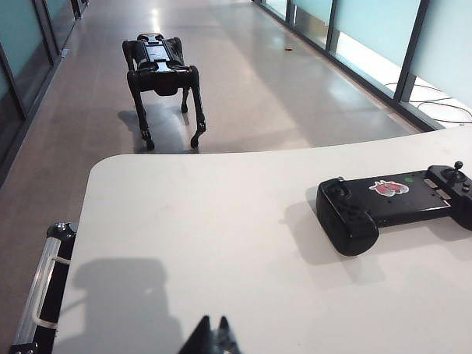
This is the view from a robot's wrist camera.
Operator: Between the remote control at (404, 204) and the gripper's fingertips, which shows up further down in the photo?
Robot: In the photo, the gripper's fingertips appear further down.
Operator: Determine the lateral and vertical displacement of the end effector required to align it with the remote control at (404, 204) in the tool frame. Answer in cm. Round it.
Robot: You'd move 20 cm to the right and 16 cm down.
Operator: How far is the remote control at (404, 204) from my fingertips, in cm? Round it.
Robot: My estimate: 41 cm.
